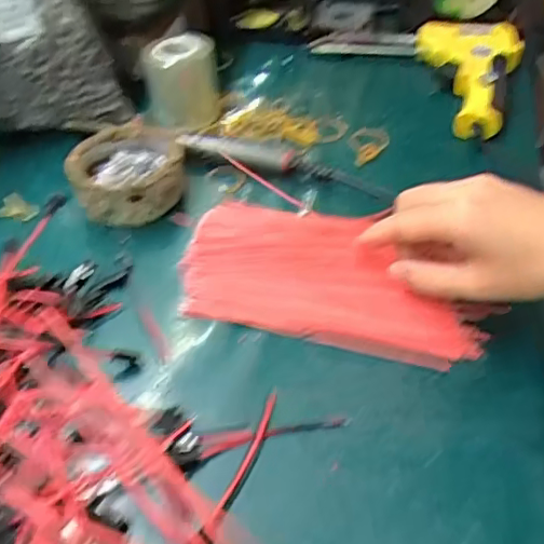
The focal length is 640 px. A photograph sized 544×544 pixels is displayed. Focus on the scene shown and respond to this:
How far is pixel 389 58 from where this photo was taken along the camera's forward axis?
25.54 inches

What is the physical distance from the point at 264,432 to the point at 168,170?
217 mm

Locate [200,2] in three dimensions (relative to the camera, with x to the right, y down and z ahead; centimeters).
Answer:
(-7.5, -28.2, 66.7)

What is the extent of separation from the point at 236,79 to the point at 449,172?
246 millimetres

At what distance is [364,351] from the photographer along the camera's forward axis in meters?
0.401

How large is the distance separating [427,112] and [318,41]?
153mm

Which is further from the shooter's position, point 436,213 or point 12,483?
point 436,213

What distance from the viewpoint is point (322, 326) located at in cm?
41.2

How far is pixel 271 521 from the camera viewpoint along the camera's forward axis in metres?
0.325

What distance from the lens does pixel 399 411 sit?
1.216 feet

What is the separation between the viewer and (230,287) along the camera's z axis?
42.8 centimetres

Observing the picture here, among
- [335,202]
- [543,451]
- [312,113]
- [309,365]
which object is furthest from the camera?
[312,113]

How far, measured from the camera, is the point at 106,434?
0.356 metres

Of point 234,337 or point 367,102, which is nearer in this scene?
point 234,337

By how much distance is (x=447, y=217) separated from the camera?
1.197 ft

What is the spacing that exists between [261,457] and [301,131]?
317mm

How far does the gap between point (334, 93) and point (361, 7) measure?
131 millimetres

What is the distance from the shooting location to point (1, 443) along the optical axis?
13.06 inches

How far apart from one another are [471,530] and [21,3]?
0.461 meters

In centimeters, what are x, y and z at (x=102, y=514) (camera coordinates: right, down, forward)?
(-8.5, 12.1, 32.3)

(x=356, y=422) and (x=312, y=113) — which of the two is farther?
(x=312, y=113)

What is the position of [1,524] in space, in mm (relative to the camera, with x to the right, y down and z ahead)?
(-130, 121, 309)

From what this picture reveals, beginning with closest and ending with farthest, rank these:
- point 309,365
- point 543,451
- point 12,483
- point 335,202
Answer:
point 12,483
point 543,451
point 309,365
point 335,202
